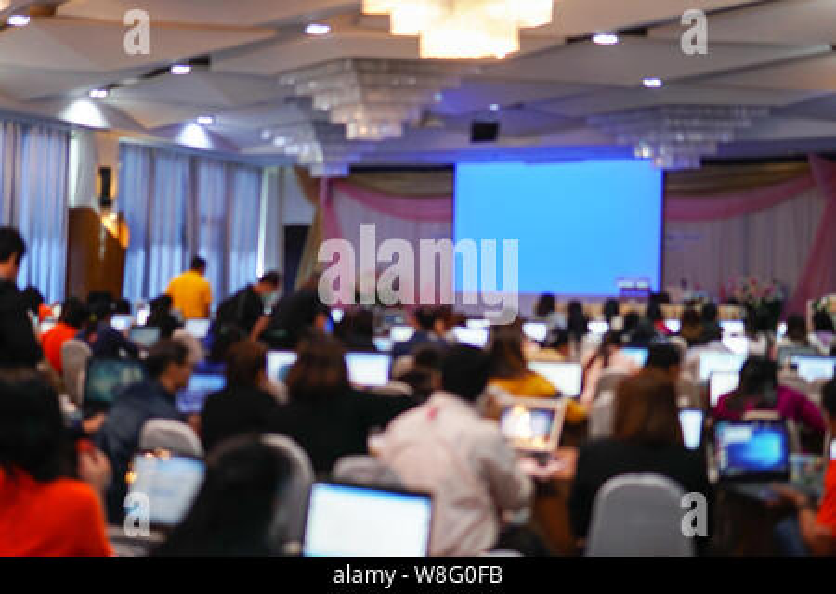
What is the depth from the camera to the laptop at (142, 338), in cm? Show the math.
Opposite edges: (128, 337), (160, 337)
Actual size across the view ≈ 28.9 cm
Size in pixels = 160 - 128 = 32 px
Focal length ≈ 1290 px
Distance from the camera = focal length × actual size / size in pixels = 1290 × 28.9 / 32 = 1165.0 cm
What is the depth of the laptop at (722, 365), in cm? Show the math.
Opposite edges: (699, 358), (745, 358)
Actual size across the view ≈ 36.8 cm
Size in pixels = 745 - 699 = 46 px
Distance from the camera = focal length × actual size / size in pixels = 1290 × 36.8 / 46 = 1032.0 cm
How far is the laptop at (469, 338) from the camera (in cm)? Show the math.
Opposite edges: (454, 335), (488, 338)
Actual size across the view ≈ 32.9 cm
Size in pixels = √((488 - 454)² + (338 - 335)²) = 34 px
Distance from the camera = focal length × actual size / size in pixels = 1290 × 32.9 / 34 = 1248.3 cm
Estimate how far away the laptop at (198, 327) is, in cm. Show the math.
Opposite edges: (183, 328), (210, 328)
Actual size across the view ≈ 28.9 cm
Size in pixels = 210 - 183 = 27 px
Distance from the camera = focal length × actual size / size in pixels = 1290 × 28.9 / 27 = 1380.8 cm
